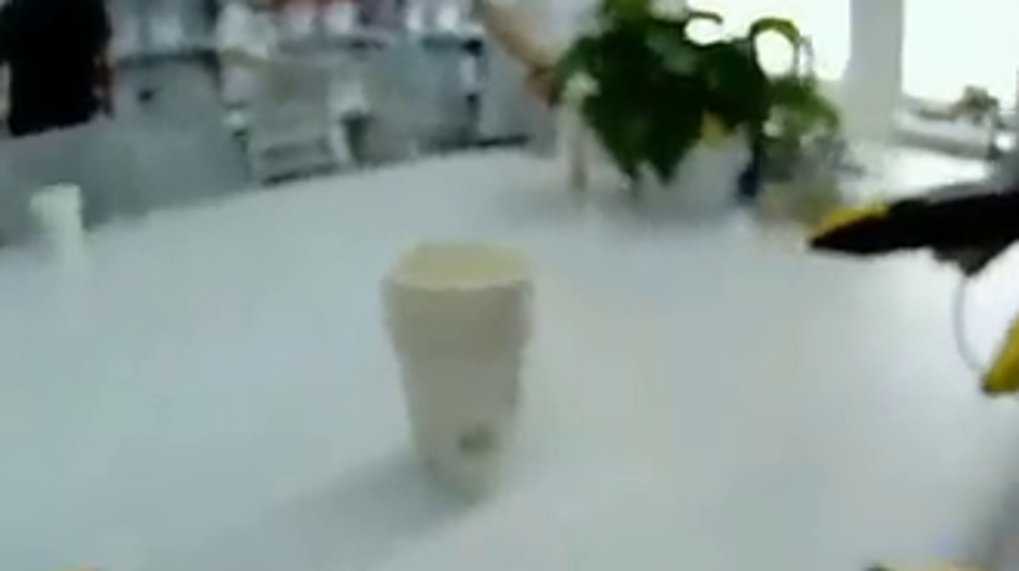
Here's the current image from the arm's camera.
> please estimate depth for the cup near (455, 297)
0.272 m.
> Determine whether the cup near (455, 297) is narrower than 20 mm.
No.
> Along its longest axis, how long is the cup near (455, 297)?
0.122 m.
